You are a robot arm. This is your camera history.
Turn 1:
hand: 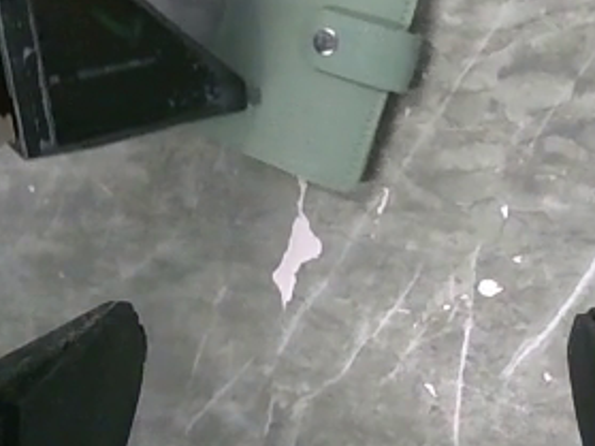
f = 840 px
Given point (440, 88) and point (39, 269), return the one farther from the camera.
point (39, 269)
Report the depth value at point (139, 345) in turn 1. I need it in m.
0.152
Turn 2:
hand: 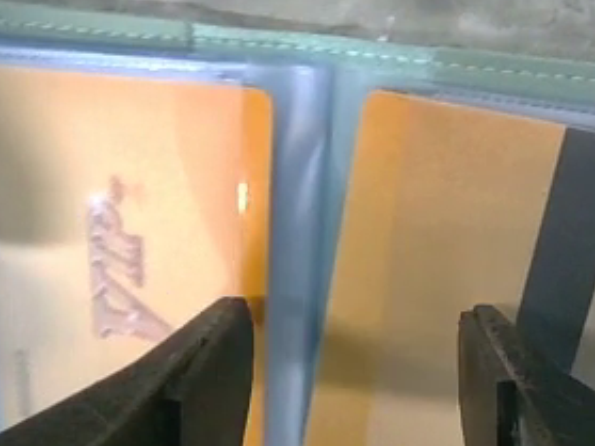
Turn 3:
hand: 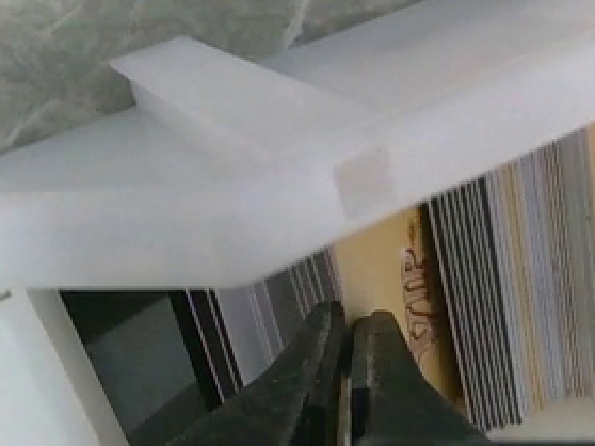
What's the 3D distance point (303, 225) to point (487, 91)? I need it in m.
0.028
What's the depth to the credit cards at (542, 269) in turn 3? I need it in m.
0.176
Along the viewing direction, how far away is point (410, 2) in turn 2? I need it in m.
0.146
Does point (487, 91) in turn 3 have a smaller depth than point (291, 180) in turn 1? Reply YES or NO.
YES.
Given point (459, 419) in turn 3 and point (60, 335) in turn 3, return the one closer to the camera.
point (459, 419) in turn 3
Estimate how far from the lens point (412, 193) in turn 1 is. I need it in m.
0.314
